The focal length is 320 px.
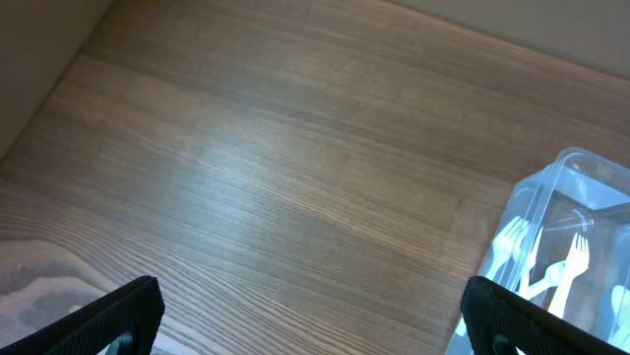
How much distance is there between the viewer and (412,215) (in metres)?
0.440

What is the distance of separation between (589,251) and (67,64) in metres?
0.819

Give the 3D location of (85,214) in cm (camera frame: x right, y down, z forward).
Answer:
(-32.2, 5.0, 44.3)

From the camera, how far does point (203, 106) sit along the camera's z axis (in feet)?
1.599

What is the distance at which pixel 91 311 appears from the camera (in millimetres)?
70

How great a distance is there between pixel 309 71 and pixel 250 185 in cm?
20.3

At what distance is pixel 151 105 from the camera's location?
489 millimetres

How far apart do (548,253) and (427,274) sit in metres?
0.168

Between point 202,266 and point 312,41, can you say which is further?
point 312,41

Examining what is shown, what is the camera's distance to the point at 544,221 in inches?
17.16

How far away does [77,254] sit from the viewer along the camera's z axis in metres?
0.428

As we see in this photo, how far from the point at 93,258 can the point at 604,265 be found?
68.3cm

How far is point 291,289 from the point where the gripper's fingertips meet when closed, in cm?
33.9

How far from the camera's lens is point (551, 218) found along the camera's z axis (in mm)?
437

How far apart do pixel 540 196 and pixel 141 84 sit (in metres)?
0.576

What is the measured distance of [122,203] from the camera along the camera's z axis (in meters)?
0.446

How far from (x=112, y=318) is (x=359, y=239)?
37.7 centimetres

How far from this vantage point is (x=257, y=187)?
0.452m

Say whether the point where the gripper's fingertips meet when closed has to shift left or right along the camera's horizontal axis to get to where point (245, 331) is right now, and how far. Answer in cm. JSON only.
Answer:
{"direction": "left", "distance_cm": 8.7}

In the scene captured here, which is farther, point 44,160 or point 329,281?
point 44,160

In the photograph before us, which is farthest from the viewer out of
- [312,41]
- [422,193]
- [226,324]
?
[312,41]

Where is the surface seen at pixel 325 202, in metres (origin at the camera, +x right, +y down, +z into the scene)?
(0.014, 0.034, 0.445)

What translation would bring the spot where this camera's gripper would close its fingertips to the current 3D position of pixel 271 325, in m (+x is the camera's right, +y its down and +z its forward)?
(-0.055, 0.153, 0.308)

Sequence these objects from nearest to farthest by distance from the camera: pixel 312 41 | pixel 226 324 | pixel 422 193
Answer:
pixel 226 324 → pixel 422 193 → pixel 312 41

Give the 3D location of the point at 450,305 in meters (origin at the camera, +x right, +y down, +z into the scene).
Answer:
(0.173, 0.163, 0.409)

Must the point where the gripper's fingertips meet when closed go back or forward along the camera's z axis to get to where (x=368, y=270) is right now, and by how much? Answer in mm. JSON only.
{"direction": "forward", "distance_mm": 325}

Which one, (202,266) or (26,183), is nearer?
(202,266)
